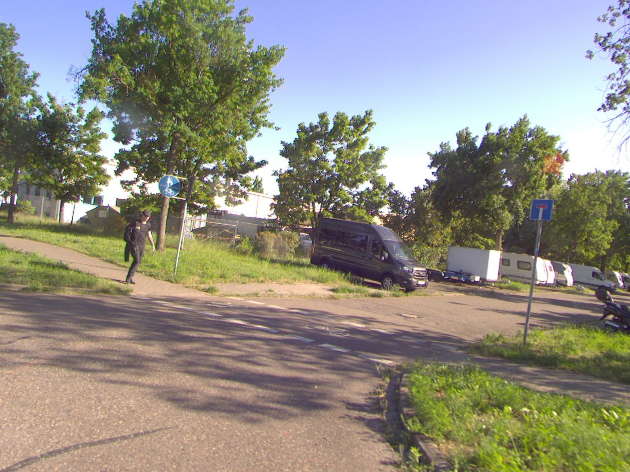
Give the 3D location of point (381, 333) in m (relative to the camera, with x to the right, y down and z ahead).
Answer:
(1.36, 1.91, 8.94)

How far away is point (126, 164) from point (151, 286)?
47.2 ft

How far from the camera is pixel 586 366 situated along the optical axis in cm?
723

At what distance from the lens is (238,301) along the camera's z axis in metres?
11.2

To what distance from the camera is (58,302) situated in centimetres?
800

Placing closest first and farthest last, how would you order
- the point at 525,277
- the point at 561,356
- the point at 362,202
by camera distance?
the point at 561,356 → the point at 362,202 → the point at 525,277

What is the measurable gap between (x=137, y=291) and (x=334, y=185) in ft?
60.2

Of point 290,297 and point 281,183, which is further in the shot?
point 281,183

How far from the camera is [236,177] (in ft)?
85.2

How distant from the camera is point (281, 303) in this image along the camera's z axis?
11.7 meters

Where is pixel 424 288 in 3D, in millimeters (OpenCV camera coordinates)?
(4659, 2139, 18715)

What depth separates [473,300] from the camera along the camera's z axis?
19.4 m

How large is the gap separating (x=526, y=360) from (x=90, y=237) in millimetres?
20066

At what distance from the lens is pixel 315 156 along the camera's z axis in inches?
1126

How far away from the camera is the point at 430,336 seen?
947cm

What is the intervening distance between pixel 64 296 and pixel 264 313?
12.8 feet

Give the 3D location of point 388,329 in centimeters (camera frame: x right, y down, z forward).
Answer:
(160, 198, 963)

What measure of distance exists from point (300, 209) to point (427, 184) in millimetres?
21478

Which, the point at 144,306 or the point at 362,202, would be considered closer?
the point at 144,306

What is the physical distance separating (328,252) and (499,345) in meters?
12.7

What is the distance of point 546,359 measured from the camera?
7.63 m

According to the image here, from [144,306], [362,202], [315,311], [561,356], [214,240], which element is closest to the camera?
[561,356]

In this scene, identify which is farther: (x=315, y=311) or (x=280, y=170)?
(x=280, y=170)
